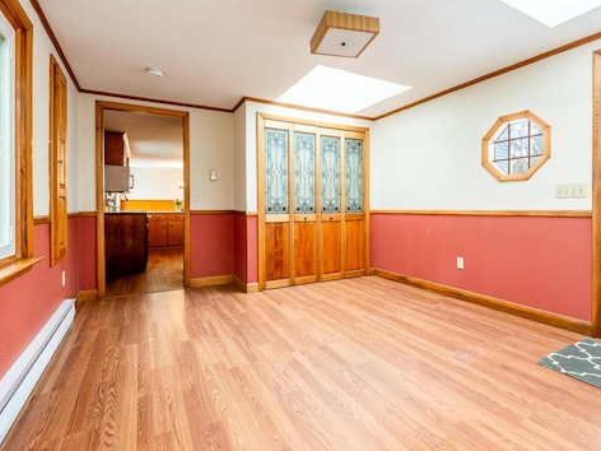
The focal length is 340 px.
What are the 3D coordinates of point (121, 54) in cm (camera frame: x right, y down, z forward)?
(-146, -142, 292)

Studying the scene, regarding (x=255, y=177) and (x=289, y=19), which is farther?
(x=255, y=177)

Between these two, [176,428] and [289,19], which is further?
[289,19]

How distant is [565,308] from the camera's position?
2.57 meters

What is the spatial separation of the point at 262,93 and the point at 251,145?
594 millimetres

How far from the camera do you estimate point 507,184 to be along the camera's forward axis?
3.00 metres

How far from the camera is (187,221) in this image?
4296 mm

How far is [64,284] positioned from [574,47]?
462 cm

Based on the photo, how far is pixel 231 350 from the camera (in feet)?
7.78

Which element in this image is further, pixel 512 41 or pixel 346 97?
pixel 346 97

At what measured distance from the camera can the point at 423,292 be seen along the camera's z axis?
3805 millimetres

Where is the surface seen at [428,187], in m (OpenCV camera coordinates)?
(1.50, -0.44, 3.85)

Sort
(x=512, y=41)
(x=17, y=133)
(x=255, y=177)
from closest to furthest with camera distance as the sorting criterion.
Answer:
1. (x=17, y=133)
2. (x=512, y=41)
3. (x=255, y=177)

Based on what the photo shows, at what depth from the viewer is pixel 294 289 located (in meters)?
4.08

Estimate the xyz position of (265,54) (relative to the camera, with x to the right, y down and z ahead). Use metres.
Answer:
(-0.28, -1.42, 2.84)

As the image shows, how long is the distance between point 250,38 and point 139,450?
2.61m

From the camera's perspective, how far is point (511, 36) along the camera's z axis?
2423 millimetres

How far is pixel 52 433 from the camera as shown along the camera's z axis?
5.04ft

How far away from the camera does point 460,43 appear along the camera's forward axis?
2.58 metres

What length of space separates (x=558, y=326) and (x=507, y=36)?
7.56ft

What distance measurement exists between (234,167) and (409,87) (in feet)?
7.68

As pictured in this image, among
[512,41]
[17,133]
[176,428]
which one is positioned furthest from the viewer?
[512,41]

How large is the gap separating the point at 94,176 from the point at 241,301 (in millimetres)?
2124
